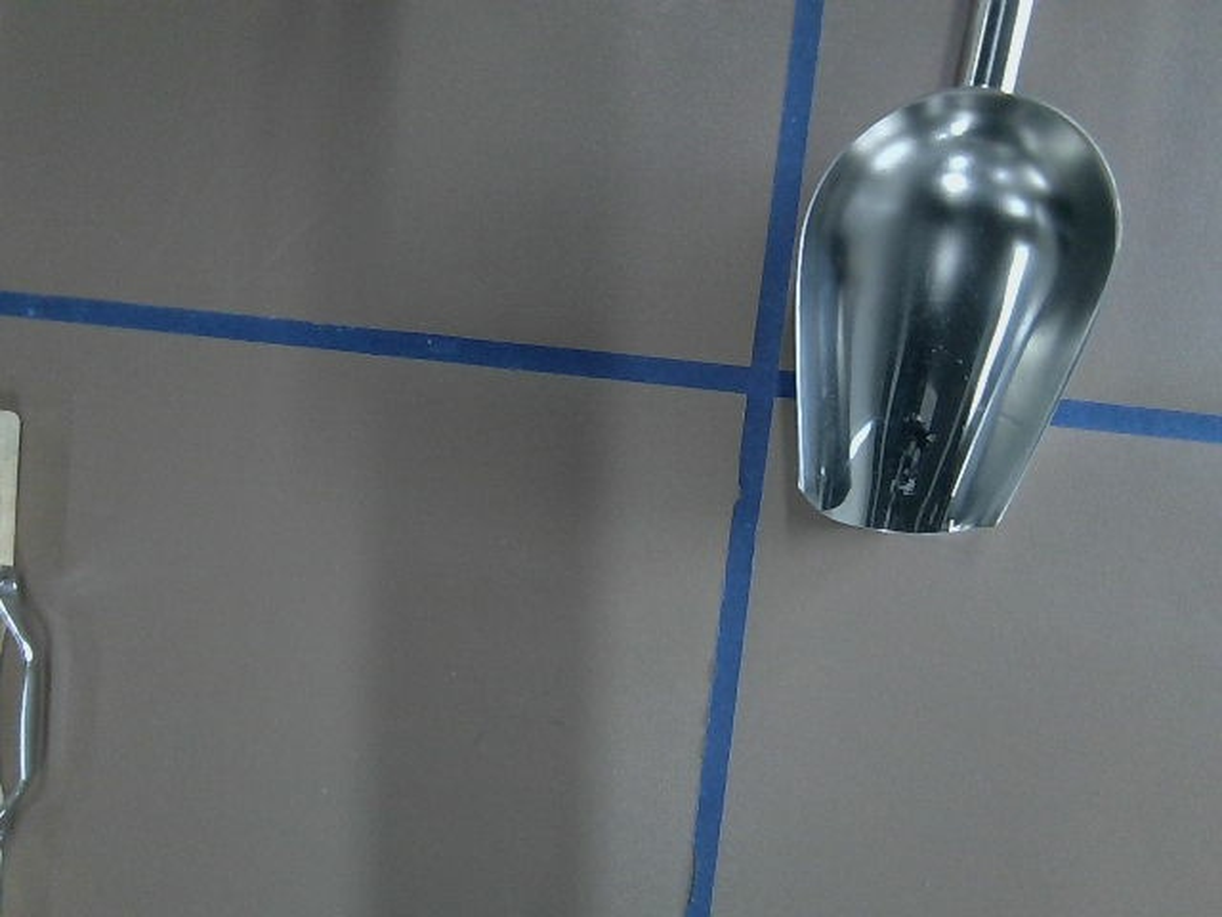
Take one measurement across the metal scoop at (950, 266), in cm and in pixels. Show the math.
Actual size: about 9.8 cm
Endpoints: (805, 218), (1095, 315)
Size in pixels = sqrt((1095 - 805)^2 + (315 - 218)^2) = 306 px
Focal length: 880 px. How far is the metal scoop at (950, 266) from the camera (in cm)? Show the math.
Depth = focal length * actual size / size in pixels = 880 * 9.8 / 306 = 28.2 cm
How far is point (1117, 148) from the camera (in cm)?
30.9
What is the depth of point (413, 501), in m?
0.341
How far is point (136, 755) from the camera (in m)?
0.359
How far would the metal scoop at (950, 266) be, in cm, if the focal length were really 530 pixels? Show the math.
Depth = focal length * actual size / size in pixels = 530 * 9.8 / 306 = 17.0 cm
